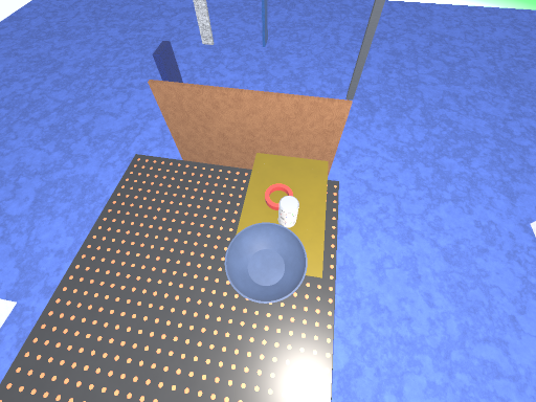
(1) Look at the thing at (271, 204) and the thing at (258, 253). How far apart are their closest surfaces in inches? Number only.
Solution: 4.2
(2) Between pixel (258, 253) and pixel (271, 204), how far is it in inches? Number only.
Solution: 7.5
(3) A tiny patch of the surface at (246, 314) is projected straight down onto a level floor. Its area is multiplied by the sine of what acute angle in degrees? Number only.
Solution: 90
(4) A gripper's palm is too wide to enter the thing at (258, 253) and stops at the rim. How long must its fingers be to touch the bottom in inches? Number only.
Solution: 3.0
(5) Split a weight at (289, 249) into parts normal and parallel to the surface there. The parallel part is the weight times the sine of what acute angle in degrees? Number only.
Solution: 45
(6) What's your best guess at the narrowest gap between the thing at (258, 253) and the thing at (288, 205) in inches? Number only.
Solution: 1.3
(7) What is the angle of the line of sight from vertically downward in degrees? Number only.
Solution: 31
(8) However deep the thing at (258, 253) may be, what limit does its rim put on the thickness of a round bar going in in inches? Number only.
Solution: 9.5
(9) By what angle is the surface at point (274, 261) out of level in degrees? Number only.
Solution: 0
